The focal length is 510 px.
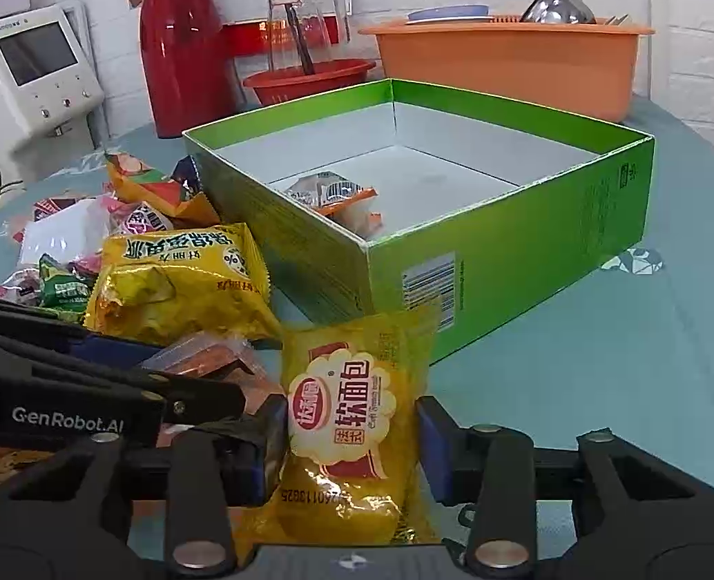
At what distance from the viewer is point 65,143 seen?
0.79 metres

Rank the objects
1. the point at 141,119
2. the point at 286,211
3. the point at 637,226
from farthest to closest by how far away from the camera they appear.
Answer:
1. the point at 141,119
2. the point at 637,226
3. the point at 286,211

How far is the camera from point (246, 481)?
0.09 metres

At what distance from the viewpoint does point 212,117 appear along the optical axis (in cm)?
71.2

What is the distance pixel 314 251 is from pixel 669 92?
717mm

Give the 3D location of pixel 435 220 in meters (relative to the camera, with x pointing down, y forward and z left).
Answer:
(-0.026, 0.191, -0.029)

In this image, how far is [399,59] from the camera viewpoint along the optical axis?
506mm

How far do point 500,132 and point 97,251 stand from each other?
0.30 m

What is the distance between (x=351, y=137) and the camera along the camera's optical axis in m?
0.47

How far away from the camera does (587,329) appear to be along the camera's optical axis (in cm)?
22.8

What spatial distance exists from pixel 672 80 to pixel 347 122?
54.8 cm

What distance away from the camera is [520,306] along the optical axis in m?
0.24

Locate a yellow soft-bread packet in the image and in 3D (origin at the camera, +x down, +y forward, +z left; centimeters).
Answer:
(353,411), at (3.2, 13.1, 0.1)

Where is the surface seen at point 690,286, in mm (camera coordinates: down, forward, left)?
(-1, 243, -185)

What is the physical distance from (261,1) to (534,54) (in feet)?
1.49

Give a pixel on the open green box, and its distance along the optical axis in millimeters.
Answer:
(512, 246), 220 millimeters

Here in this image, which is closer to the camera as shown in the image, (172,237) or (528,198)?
(528,198)

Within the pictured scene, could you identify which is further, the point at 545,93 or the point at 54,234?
the point at 545,93

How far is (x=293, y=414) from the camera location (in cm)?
13.4
